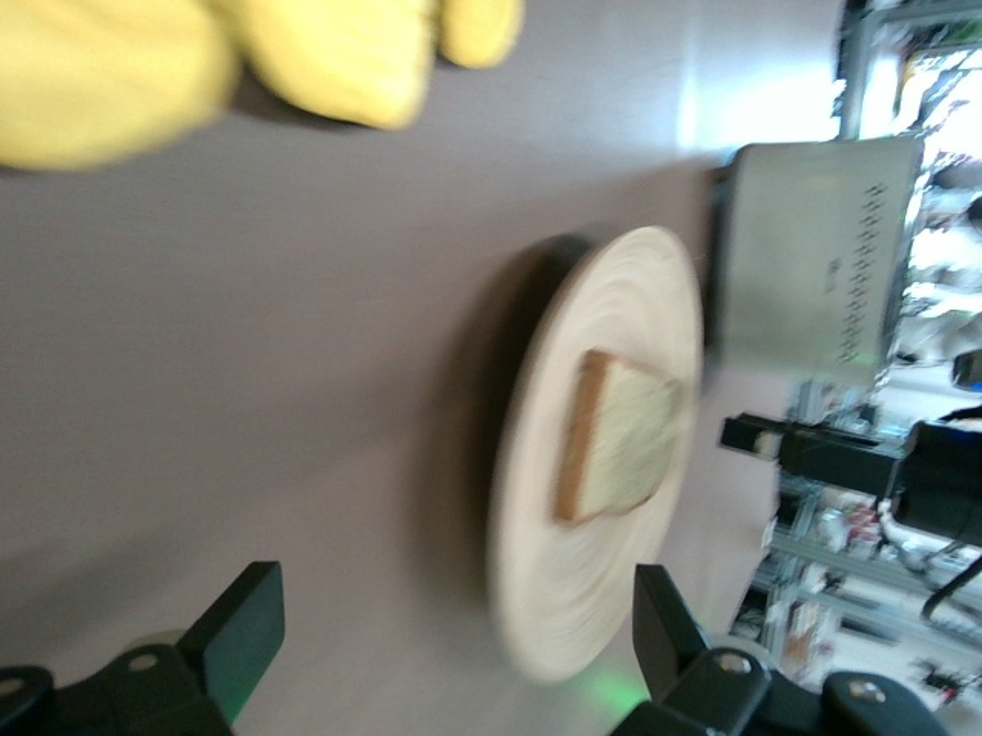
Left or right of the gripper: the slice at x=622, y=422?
Right, as far as I can tell.
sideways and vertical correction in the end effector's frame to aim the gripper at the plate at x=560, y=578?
Go 5.5 cm right and 10.0 cm down.
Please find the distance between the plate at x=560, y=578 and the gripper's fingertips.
26.4 cm in a straight line.
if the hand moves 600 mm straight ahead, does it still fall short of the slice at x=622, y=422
No
